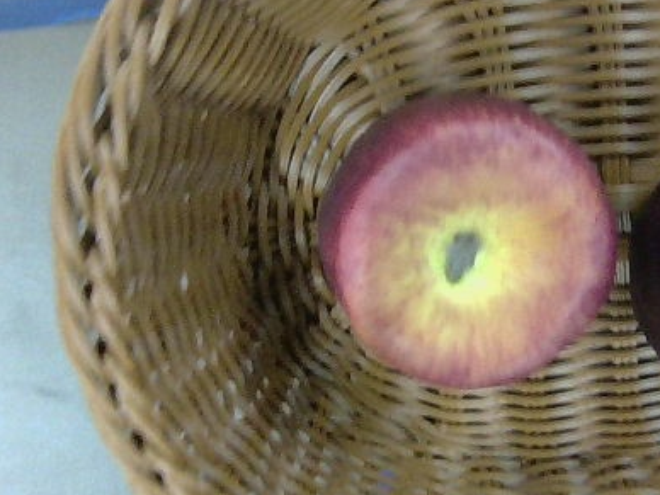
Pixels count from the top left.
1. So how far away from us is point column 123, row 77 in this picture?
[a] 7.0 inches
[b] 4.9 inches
a
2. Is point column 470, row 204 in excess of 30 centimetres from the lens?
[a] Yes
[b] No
b
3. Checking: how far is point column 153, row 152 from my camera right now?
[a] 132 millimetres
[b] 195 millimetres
b
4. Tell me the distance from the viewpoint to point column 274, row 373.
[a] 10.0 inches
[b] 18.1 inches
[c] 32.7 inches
a
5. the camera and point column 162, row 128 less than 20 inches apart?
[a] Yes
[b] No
a
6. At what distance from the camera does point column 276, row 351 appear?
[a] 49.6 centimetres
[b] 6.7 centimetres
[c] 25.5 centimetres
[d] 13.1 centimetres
c
